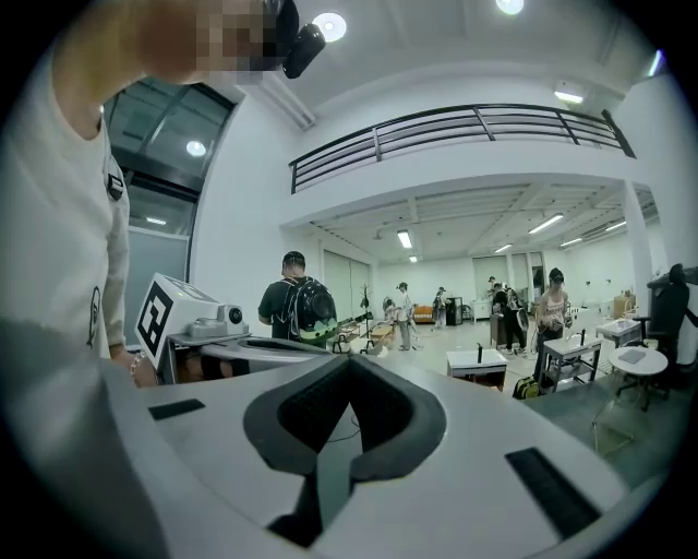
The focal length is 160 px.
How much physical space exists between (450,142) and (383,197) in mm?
1238

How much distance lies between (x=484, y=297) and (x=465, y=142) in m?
5.97

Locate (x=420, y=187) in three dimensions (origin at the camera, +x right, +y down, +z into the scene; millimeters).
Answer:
(800, -978, 1662)

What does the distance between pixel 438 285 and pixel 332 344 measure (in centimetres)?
483.1

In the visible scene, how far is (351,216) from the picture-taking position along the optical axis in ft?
9.88

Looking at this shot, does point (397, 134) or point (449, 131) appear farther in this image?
point (397, 134)

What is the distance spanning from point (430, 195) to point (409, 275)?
14.893 feet

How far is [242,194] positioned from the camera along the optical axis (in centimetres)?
200.1

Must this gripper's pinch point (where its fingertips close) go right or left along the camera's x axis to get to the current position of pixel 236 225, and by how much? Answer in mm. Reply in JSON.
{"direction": "left", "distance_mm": 1523}

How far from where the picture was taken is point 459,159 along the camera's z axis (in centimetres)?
140.3

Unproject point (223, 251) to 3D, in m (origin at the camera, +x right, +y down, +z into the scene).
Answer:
(-1.592, -0.281, 1.786)

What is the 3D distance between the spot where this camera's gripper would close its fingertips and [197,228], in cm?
237.6

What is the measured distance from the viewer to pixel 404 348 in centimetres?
406.2

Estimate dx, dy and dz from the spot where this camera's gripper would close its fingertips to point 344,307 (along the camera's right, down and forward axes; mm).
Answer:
(-154, 953, 4828)

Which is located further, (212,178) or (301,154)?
(301,154)

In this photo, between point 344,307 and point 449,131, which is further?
point 344,307

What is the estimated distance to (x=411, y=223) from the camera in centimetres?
294.3

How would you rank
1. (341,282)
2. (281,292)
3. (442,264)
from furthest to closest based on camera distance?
(442,264)
(341,282)
(281,292)

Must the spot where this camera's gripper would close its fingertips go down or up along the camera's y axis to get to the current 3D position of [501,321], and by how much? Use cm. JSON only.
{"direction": "down", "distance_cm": 100.8}

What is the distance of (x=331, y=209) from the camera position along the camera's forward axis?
7.109 feet

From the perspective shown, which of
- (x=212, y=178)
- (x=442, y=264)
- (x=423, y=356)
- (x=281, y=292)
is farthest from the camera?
(x=442, y=264)

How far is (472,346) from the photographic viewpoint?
3.36m

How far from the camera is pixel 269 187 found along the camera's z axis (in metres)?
2.43

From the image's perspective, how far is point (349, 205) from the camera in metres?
2.12

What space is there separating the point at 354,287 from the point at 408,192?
4161mm

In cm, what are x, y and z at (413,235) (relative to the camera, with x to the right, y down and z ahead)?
(168.1, -101.1, 410.4)

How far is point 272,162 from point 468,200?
134.88 inches
